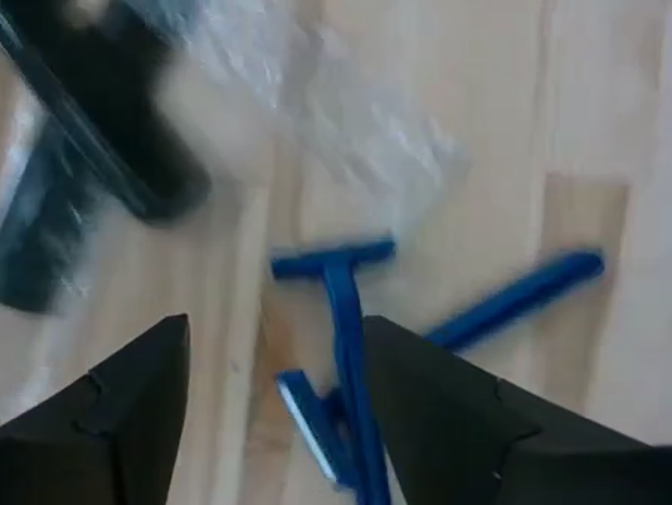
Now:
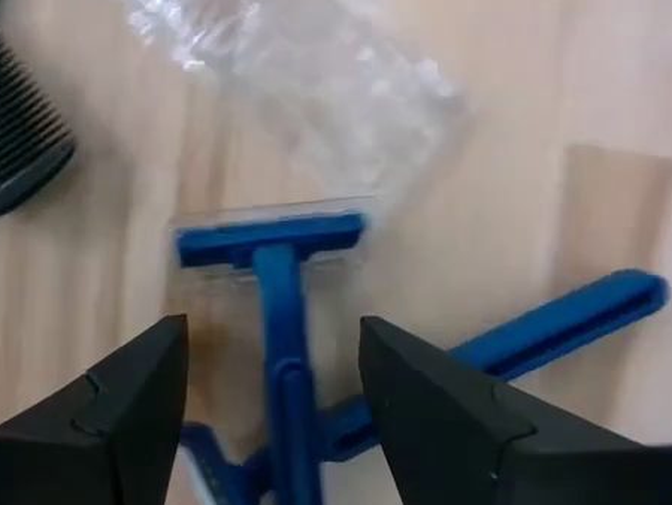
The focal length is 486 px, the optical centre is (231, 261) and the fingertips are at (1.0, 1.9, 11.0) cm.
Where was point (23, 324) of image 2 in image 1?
[168, 302]
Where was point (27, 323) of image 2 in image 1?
[171, 301]
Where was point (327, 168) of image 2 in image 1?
[367, 197]
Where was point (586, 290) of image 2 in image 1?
[545, 268]
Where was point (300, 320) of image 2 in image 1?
[358, 309]
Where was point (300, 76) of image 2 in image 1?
[348, 139]
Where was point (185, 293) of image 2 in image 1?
[277, 286]
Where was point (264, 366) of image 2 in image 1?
[334, 339]
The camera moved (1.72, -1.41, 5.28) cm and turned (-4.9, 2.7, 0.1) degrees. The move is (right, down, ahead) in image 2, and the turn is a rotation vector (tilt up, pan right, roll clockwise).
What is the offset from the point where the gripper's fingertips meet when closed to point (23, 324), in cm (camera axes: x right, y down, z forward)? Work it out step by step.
Match in image 1: (168, 302)
Lens distortion: small
Without the rotation = (168, 302) rotated by (4.9, -2.7, -0.1) degrees = (145, 261)
Shift in x = 145 - 23 = 122 px
Pixels from centre = 145 - 231 = -86 px
Depth = (focal length × move right - pixels from centre × move ahead) / shift = (486 × 1.72 - (-86) × 5.28) / 122 = (835.92 - (-454.08)) / 122 = 1290 / 122 = 10.6 cm
Right of the camera = (x - centre x) × depth / focal length = (23 - 231) × 10.6 / 486 = -4.5 cm
Down from the camera = (y - centre y) × depth / focal length = (324 - 261) × 10.6 / 486 = 1.4 cm
Offset = (right, down, depth) - fingertips = (-4.5, 1.4, 10.6) - (1.0, 1.9, 11.0) = (-5.5, -0.5, -0.4) cm
Between the fingers? no
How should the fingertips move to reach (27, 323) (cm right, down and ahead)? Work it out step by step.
Match in image 1: (171, 301)
Lens distortion: small
Without the rotation = (171, 301) rotated by (4.9, -2.7, -0.1) degrees = (148, 260)
Shift in x = 148 - 27 = 121 px
Pixels from centre = 148 - 231 = -83 px
Depth = (focal length × move right - pixels from centre × move ahead) / shift = (486 × 1.72 - (-83) × 5.28) / 121 = (835.92 - (-438.24)) / 121 = 1274.16 / 121 = 10.5 cm
Right of the camera = (x - centre x) × depth / focal length = (27 - 231) × 10.5 / 486 = -4.4 cm
Down from the camera = (y - centre y) × depth / focal length = (323 - 261) × 10.5 / 486 = 1.3 cm
Offset = (right, down, depth) - fingertips = (-4.4, 1.3, 10.5) - (1.0, 1.9, 11.0) = (-5.4, -0.6, -0.5) cm
Between the fingers? no
